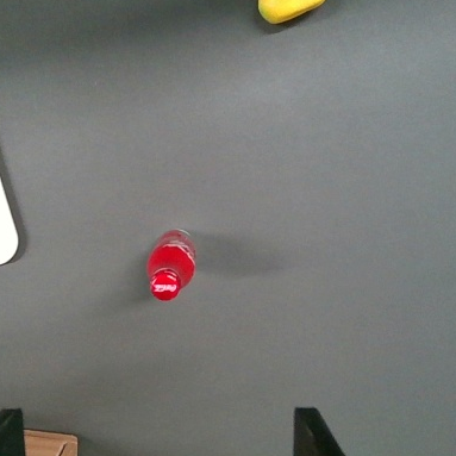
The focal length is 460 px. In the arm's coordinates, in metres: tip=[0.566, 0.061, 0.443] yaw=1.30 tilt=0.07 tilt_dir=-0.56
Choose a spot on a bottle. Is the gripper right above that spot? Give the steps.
Bottle: pixel (170, 267)
Spot straight below the gripper: (182, 240)
Offset right in the image ≈ -0.009 m
Offset up in the image ≈ -0.015 m
Image right, in the arm's axes = (cos(yaw), sin(yaw)) = (cos(1.30), sin(1.30)) = (0.267, 0.964)
Image up, in the arm's axes = (-sin(yaw), cos(yaw)) = (-0.964, 0.267)
Move = offset right * image right + offset up * image up = -0.009 * (0.267, 0.964) + (-0.015) * (-0.964, 0.267) = (0.012, -0.013) m
New position = tip + move = (0.566, 0.061) + (0.012, -0.013) = (0.578, 0.048) m
Length of the move = sqrt(0.012^2 + (-0.013)^2) = 0.018 m
Lined up (within 0.02 m)? 0.018 < 0.02, so yes
